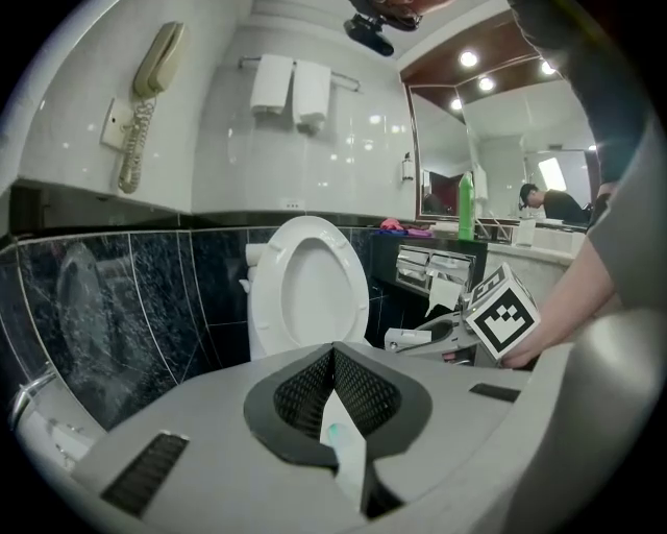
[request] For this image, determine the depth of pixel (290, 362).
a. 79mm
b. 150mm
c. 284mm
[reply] a. 79mm
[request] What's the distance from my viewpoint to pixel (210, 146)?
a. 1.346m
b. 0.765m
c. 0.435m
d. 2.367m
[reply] c. 0.435m
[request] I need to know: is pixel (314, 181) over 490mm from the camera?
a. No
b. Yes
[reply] b. Yes
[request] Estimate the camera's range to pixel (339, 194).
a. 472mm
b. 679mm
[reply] b. 679mm
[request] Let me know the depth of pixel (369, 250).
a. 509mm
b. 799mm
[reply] b. 799mm
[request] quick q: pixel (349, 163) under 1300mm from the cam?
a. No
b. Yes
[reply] b. Yes
